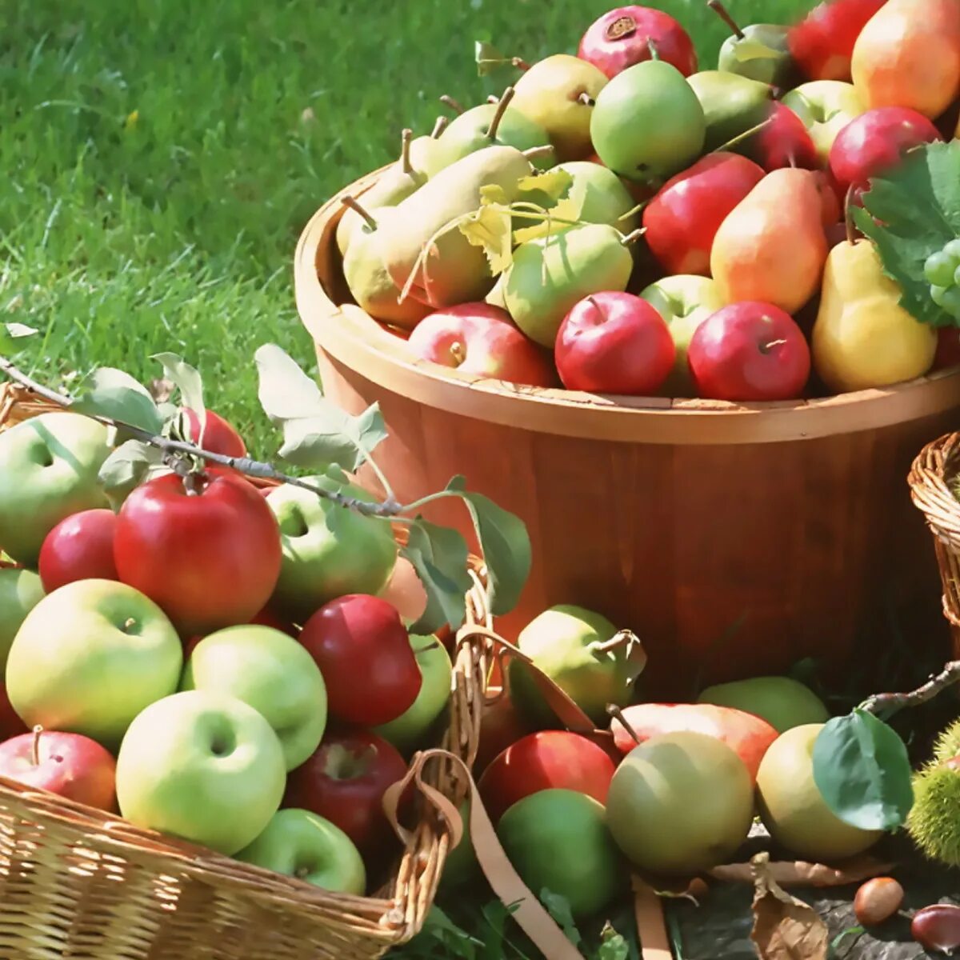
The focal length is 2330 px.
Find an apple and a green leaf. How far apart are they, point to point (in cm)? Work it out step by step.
Apple: at (91, 661), depth ≈ 103.9 cm
Green leaf: at (863, 772), depth ≈ 98.9 cm
Difference across the image ≈ 33.8 cm
Depth difference = 103.9 - 98.9 = 5.0 cm
Total distance = √(difference across the image² + depth difference²) = √(33.8² + 5.0²) = 34.2 cm
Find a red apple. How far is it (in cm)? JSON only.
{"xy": [481, 345], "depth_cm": 128.9}
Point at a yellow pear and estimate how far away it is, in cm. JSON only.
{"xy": [866, 325], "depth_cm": 123.4}
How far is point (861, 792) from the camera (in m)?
0.990
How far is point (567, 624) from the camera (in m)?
1.251
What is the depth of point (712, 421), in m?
1.211
